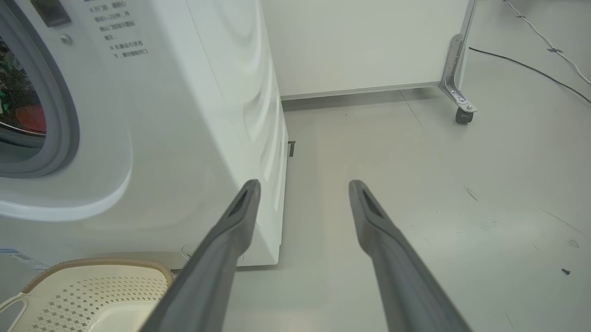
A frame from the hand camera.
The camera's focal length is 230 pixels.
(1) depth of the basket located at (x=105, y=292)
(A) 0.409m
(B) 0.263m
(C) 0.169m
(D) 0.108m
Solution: A
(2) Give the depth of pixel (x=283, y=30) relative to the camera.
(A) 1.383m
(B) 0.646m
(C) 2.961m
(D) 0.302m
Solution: B
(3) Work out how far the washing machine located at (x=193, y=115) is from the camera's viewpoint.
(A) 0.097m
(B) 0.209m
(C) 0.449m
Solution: B
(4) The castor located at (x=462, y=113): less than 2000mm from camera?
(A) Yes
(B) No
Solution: A
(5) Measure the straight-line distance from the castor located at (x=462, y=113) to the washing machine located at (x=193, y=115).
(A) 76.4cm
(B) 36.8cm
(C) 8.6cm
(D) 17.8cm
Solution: A
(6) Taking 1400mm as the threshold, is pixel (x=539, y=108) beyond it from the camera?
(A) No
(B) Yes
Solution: A
